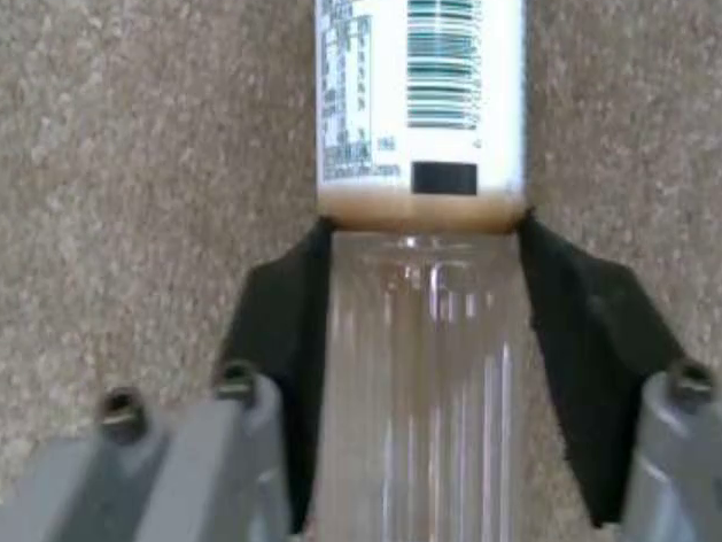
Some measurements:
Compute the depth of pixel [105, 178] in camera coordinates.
Estimated at 170 millimetres.

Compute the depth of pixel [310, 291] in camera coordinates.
Estimated at 105 millimetres.

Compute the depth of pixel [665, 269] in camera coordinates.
Estimated at 193 millimetres.

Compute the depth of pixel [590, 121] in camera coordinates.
Estimated at 184 millimetres.

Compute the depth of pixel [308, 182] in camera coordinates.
Estimated at 177 millimetres.

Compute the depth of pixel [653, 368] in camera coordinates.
Estimated at 86 millimetres.

